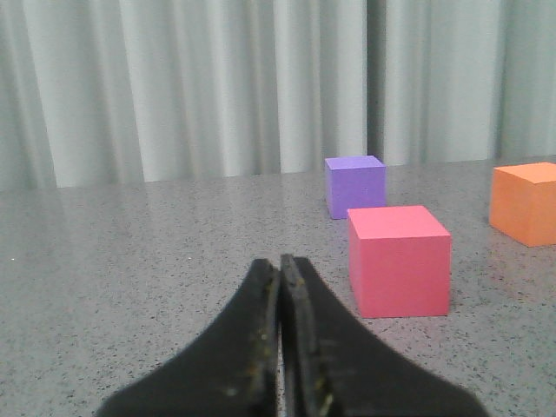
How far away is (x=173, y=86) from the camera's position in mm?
696

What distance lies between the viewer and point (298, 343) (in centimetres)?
8.6

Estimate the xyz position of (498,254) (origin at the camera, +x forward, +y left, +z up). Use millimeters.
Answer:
(381, -194, -58)

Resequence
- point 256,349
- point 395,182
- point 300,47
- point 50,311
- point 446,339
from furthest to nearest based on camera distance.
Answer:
point 300,47, point 395,182, point 50,311, point 446,339, point 256,349

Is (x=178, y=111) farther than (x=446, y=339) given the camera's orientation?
Yes

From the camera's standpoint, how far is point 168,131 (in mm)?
708

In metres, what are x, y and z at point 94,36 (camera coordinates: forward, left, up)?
(0.673, 0.289, 0.240)

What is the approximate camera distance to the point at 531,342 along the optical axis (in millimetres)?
264

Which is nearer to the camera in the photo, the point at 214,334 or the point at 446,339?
the point at 214,334

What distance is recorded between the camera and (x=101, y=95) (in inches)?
27.48

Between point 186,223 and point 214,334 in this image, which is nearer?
point 214,334

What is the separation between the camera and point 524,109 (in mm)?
728

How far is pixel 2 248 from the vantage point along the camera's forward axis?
1.543ft

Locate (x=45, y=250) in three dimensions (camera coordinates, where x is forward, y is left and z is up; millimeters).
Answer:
(457, 248, -65)

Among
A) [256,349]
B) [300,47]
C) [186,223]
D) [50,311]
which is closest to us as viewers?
[256,349]

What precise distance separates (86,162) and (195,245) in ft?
1.21

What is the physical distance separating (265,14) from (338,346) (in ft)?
2.19

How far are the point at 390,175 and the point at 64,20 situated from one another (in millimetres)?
548

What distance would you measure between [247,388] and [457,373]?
22.5cm

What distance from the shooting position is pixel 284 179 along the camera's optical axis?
67.4cm

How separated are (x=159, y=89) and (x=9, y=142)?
0.26m

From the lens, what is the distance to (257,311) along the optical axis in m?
0.09

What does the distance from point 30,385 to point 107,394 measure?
52mm
